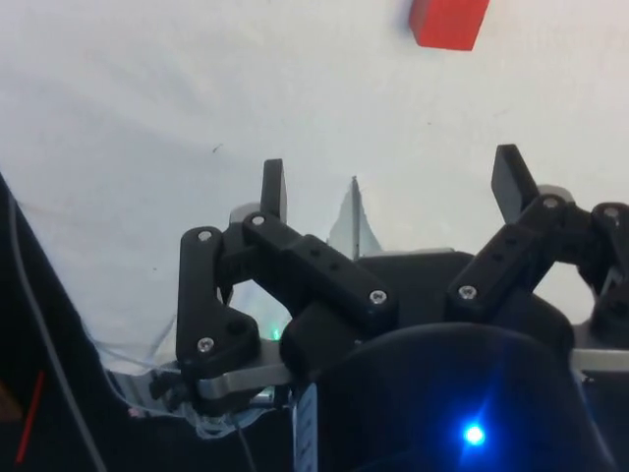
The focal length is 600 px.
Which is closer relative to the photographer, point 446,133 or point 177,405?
point 446,133

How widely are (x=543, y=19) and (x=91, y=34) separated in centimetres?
40.8

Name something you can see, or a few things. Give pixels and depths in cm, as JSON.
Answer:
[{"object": "cube", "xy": [449, 22], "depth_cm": 49.3}]

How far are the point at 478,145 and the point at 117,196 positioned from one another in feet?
1.322

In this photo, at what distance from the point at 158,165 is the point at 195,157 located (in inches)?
1.61

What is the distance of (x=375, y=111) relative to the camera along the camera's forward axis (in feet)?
2.010

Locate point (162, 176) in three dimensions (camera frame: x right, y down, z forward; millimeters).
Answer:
(-168, -77, 657)

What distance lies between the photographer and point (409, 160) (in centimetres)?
66.2

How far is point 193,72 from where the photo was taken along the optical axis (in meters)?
0.568

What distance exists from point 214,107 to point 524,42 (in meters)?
0.304

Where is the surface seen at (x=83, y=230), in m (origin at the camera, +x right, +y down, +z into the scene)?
(-0.275, -0.019, 0.709)

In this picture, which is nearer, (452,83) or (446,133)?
(452,83)

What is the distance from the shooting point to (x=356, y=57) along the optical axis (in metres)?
0.567

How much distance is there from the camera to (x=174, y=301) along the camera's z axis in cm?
81.5

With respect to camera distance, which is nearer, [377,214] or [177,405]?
[377,214]

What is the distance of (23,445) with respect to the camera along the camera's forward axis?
104.5 cm

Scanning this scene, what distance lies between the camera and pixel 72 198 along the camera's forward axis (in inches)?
26.44

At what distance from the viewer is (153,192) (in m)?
0.672
